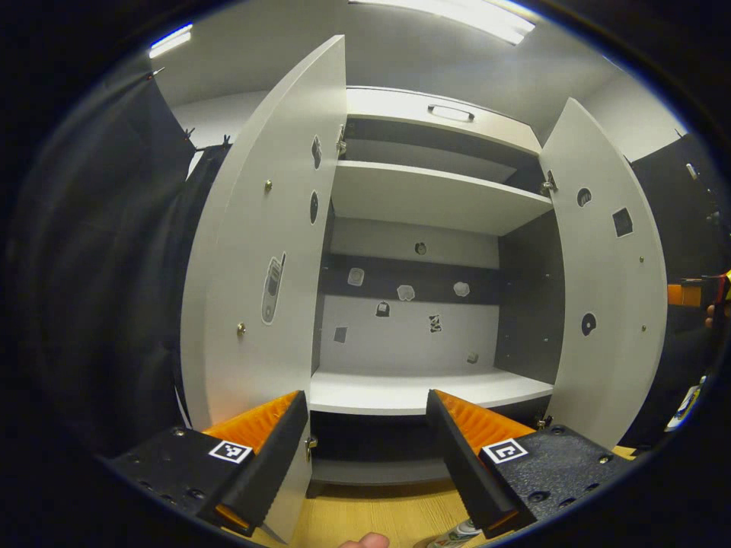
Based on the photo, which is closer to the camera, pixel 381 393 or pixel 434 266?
pixel 381 393

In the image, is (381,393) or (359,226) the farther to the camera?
(359,226)

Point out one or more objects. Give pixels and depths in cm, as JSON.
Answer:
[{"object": "grey cabinet", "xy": [416, 197], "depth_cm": 48.6}]

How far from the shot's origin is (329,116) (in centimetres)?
25.9

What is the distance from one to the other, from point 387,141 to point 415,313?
48.5 cm

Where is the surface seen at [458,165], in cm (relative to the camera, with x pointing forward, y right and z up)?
(54.9, 24.3, 32.5)

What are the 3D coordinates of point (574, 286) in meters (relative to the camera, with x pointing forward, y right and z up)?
(0.329, 0.387, -0.024)

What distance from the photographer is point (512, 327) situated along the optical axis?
1.774 ft

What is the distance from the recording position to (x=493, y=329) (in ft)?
1.998

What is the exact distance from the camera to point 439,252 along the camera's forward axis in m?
0.632

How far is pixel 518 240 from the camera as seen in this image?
544 millimetres

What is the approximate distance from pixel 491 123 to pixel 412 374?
738 mm

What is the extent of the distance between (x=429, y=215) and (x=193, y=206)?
89.5 cm

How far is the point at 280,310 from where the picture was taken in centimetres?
18.6

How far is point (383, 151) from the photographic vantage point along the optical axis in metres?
0.532

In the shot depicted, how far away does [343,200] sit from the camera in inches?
20.79

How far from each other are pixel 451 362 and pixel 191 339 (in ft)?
2.103

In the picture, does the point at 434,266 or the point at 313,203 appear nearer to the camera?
the point at 313,203
